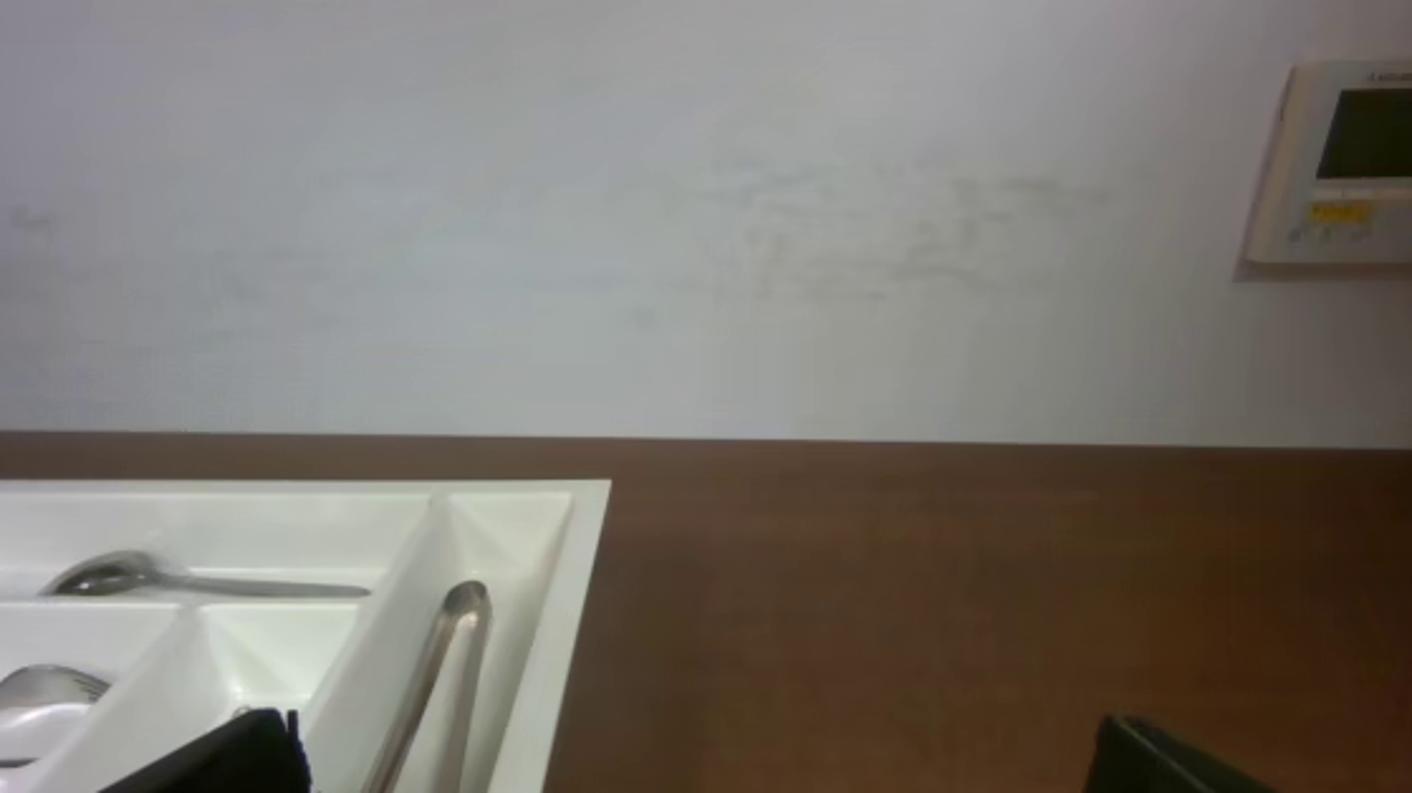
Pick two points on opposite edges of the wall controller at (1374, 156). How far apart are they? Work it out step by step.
True size: about 12.7 cm
Edges: (1374, 61), (1374, 263)
Size in the image = 263 - 61 = 202 px
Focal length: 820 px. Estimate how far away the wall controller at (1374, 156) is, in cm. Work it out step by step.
Depth = focal length * true size / size in the image = 820 * 12.7 / 202 = 51.6 cm
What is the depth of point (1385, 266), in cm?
54.5
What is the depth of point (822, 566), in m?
0.474
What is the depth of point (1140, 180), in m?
0.539
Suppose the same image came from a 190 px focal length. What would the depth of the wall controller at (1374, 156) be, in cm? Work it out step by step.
Depth = focal length * true size / size in the image = 190 * 12.7 / 202 = 11.9 cm
